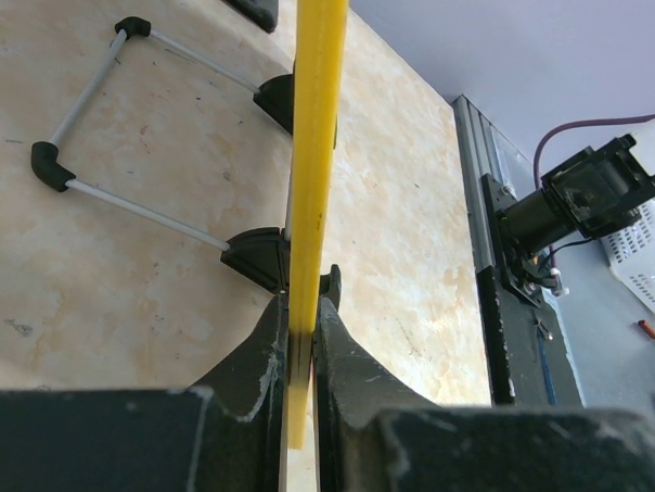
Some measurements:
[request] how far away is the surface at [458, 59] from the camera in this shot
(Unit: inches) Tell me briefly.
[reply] The distance between the lens and the surface at [458, 59] is 29.0 in.
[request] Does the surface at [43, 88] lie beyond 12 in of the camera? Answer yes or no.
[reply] no
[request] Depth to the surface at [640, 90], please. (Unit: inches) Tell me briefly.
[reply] Along the camera's viewing axis, the surface at [640, 90] is 29.4 in out.
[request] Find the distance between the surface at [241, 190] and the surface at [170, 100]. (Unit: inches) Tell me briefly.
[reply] The distance separating the surface at [241, 190] and the surface at [170, 100] is roughly 2.9 in.
